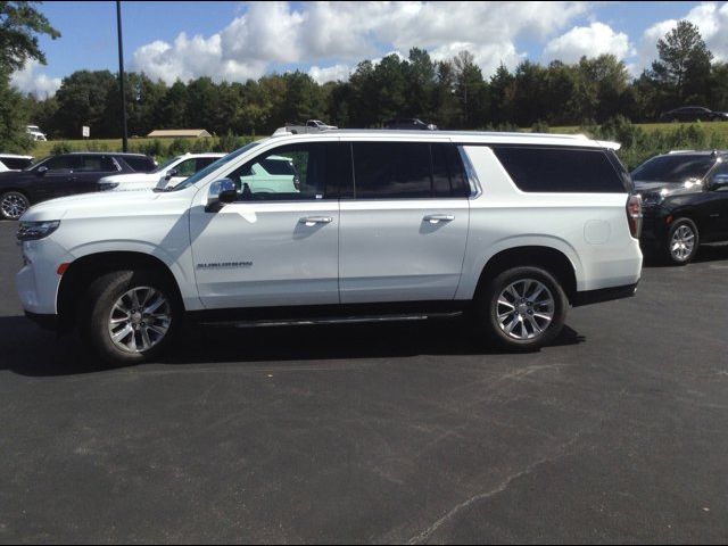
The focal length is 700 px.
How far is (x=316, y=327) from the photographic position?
7332 mm

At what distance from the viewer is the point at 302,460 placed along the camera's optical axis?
4102 millimetres

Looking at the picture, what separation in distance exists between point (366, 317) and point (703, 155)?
877cm

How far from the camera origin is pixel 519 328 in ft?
20.8

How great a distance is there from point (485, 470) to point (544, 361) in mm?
2361

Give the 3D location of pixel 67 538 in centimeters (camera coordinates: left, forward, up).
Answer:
(139, 328, -125)

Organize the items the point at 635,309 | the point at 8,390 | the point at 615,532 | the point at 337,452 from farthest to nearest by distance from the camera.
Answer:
the point at 635,309 → the point at 8,390 → the point at 337,452 → the point at 615,532

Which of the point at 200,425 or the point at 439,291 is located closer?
the point at 200,425

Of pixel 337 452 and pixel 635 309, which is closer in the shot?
pixel 337 452

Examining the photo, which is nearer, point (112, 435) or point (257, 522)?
point (257, 522)

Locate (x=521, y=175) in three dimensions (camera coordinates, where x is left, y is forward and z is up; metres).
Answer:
(-1.42, 6.29, 0.88)

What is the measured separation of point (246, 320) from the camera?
19.5ft

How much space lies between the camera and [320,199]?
591 cm

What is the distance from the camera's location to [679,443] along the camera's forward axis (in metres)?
4.36

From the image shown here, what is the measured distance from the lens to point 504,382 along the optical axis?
552 cm

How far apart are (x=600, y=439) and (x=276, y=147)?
3.43m

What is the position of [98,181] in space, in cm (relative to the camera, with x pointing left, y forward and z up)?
(702, 1844, 242)

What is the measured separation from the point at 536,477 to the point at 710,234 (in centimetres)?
905

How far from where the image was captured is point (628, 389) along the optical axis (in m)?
5.37

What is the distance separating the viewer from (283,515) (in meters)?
3.47

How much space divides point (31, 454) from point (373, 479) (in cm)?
210

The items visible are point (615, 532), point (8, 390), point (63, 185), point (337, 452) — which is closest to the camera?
point (615, 532)

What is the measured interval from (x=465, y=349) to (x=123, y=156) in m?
15.7
